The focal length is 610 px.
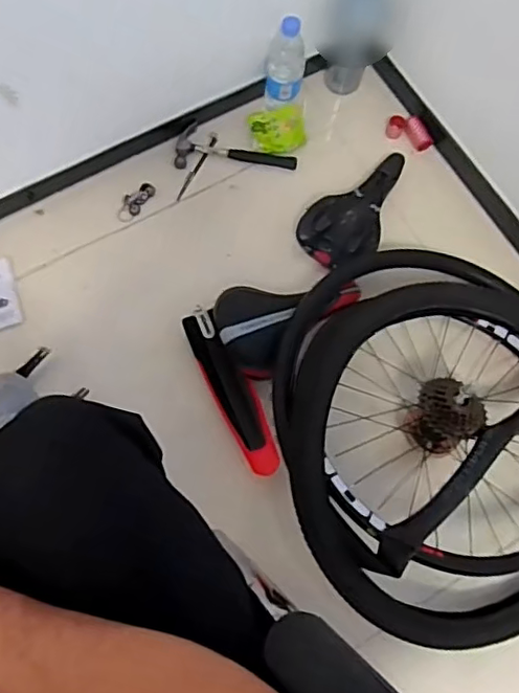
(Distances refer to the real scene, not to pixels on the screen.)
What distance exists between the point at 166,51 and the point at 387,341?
1.938ft

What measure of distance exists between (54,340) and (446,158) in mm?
799

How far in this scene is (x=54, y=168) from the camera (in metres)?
1.040

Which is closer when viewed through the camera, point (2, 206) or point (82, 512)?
point (82, 512)

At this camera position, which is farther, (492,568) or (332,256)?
(332,256)

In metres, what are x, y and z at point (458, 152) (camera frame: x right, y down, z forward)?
(0.369, -0.362, 1.151)

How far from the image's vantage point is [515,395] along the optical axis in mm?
1003

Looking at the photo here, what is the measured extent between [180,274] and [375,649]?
660 millimetres

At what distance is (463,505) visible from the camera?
843 millimetres

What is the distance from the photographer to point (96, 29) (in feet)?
2.906

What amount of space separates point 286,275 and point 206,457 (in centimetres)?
34.0

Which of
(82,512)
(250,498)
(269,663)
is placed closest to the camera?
(269,663)

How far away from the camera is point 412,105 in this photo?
47.75 inches

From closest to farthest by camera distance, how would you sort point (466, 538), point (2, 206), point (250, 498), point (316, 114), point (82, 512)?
point (82, 512) < point (466, 538) < point (250, 498) < point (2, 206) < point (316, 114)

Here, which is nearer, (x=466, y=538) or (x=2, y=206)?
(x=466, y=538)

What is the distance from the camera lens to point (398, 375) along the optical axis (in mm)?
998

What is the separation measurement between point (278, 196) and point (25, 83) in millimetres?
471

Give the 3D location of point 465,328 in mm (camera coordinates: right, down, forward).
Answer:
(352, -32, 1066)

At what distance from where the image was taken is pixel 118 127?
1.034m

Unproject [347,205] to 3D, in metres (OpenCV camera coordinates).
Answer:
(0.158, -0.254, 1.108)

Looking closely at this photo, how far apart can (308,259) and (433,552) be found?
522 millimetres

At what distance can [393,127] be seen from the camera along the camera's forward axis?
3.879 feet

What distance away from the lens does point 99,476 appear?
1.512 feet
